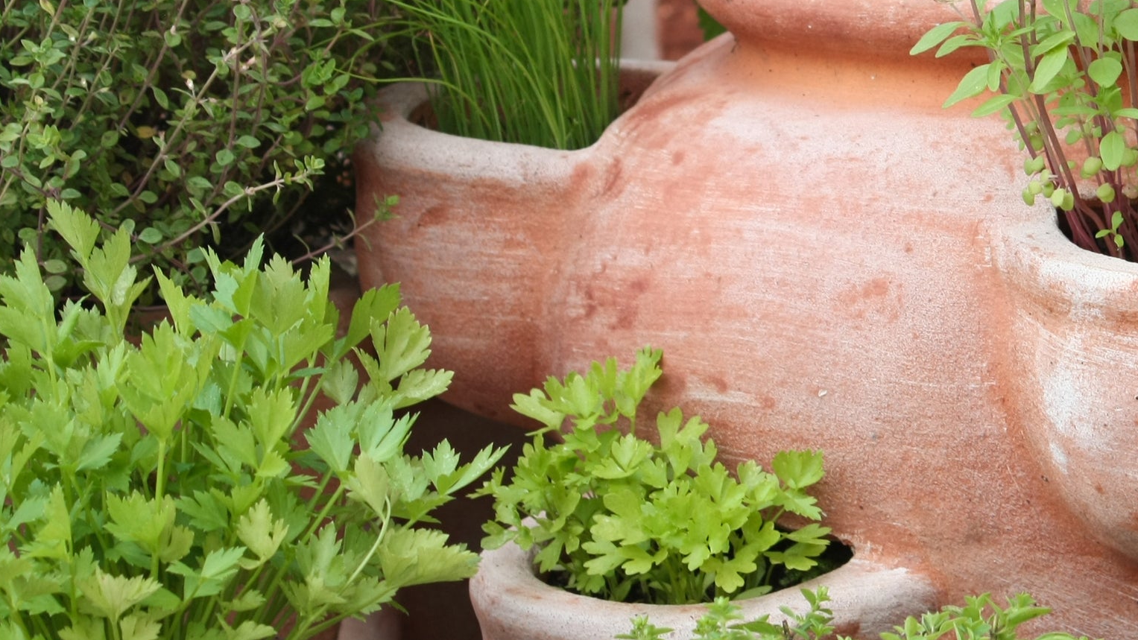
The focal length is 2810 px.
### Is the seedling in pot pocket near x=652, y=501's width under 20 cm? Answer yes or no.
yes

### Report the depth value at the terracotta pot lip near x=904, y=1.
About 88.0 cm.

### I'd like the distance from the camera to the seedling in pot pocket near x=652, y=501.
Roughly 85.6 cm from the viewpoint.

